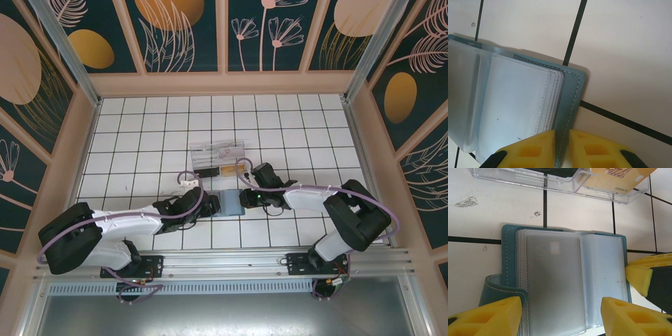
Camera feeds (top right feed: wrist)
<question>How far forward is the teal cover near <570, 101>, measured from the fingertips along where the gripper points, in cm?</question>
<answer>0.6 centimetres</answer>
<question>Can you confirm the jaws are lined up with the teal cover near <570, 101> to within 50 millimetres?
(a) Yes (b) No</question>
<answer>a</answer>
